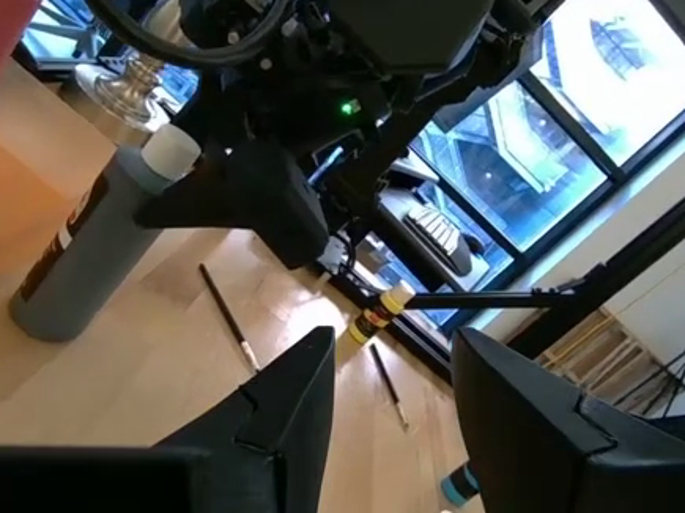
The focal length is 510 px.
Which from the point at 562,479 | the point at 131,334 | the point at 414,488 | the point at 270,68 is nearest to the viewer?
the point at 562,479

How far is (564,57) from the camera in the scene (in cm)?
327.1

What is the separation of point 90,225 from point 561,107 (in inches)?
140.93

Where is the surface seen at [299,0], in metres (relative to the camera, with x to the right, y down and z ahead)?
(-0.020, -0.121, 0.240)

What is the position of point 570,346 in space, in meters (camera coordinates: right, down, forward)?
(1.626, 0.646, 3.606)

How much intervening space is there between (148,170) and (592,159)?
3694 mm

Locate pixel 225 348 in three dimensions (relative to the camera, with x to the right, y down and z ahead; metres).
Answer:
(-0.107, 0.085, 0.468)

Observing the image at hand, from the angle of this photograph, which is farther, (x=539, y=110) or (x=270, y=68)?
(x=539, y=110)

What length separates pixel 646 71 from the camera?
324.9 centimetres

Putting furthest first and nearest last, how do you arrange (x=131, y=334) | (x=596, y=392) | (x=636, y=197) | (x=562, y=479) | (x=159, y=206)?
(x=596, y=392) > (x=636, y=197) > (x=131, y=334) > (x=159, y=206) > (x=562, y=479)

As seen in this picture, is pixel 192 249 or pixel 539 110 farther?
pixel 539 110

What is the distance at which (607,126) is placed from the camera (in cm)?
339.0

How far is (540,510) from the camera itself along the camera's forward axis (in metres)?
0.07

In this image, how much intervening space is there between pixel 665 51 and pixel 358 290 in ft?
11.29

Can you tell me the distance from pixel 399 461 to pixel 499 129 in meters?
3.27

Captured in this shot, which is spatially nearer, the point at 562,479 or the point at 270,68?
the point at 562,479

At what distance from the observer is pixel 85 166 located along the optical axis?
0.52 meters

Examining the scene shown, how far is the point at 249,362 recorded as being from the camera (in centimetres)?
47.6

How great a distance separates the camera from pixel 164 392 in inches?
14.81

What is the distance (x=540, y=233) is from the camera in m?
3.66

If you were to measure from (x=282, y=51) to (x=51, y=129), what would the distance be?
1.256ft

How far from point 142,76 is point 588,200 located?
3.54 meters

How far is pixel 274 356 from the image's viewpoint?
0.52m
